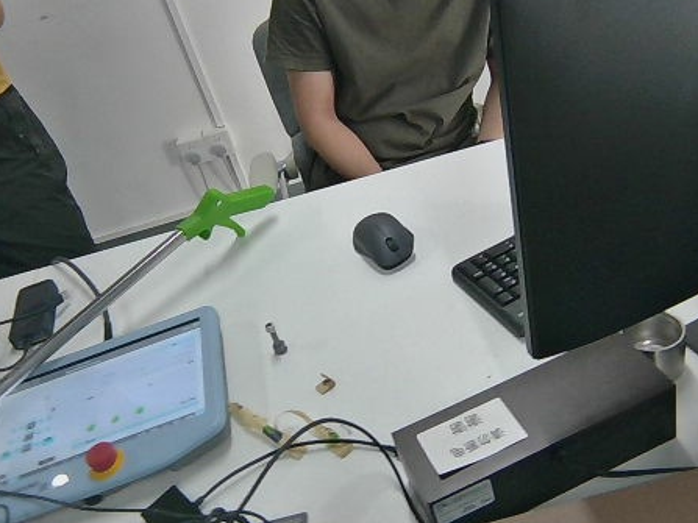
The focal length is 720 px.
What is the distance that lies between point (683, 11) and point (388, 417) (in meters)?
0.463

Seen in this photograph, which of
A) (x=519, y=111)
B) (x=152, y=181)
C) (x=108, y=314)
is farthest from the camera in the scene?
(x=152, y=181)

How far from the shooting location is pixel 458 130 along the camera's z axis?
4.560ft

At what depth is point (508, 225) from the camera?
0.921m

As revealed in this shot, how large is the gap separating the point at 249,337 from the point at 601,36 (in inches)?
23.17

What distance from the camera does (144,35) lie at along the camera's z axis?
214.4cm

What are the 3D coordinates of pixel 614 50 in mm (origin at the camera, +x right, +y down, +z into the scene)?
(152, -121, 409)

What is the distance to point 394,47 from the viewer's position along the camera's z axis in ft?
4.344

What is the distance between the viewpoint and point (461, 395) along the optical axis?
2.373ft

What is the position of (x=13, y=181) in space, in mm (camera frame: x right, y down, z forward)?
(-654, -156, 1421)

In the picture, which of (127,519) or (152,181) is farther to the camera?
(152,181)

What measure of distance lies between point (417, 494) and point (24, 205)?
1136 millimetres

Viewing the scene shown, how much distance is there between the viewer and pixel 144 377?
2.719 ft

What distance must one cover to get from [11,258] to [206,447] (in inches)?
34.93

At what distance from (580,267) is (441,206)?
19.54 inches

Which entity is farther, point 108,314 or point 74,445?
point 108,314

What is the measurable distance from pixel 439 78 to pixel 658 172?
0.931 m

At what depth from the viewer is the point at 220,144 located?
2.339 metres

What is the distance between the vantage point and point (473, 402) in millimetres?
623

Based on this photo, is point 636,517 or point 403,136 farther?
point 403,136

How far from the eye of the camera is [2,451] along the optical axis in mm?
796

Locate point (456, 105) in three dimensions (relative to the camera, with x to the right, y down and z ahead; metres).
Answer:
(0.206, -0.299, 1.372)

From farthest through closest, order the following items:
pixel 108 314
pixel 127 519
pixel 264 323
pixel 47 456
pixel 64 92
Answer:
1. pixel 64 92
2. pixel 108 314
3. pixel 264 323
4. pixel 47 456
5. pixel 127 519
